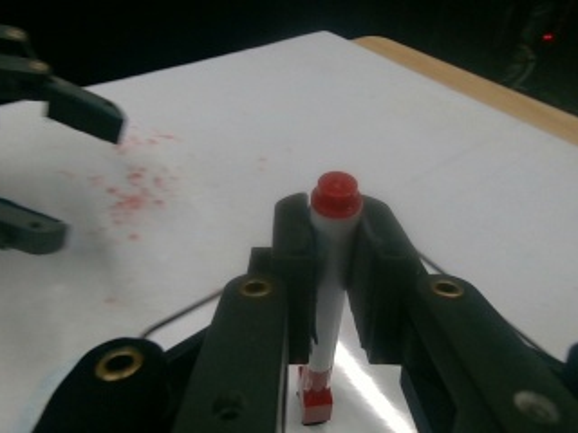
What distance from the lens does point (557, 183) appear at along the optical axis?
0.286 metres

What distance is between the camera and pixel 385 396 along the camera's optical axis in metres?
0.166

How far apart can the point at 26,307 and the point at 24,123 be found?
194 mm

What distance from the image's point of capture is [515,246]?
23.7cm

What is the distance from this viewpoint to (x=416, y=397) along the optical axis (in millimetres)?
69

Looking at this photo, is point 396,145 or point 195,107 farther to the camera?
point 195,107

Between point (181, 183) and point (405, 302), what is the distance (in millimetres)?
225

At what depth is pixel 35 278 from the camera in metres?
0.211

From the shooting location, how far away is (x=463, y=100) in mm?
376

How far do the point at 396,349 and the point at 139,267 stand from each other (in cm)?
17.4

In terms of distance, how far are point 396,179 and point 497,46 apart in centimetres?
149.2

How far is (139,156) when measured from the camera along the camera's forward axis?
294 millimetres

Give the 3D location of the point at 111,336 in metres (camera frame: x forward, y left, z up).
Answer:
(0.187, 0.084, -0.057)

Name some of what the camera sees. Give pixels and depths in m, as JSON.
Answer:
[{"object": "marker", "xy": [327, 271], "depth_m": 0.093}]

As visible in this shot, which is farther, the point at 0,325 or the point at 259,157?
the point at 259,157

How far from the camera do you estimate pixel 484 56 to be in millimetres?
1448

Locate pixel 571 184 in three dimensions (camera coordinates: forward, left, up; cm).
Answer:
(28.4, -20.8, 2.3)

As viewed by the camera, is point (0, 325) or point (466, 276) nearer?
point (0, 325)
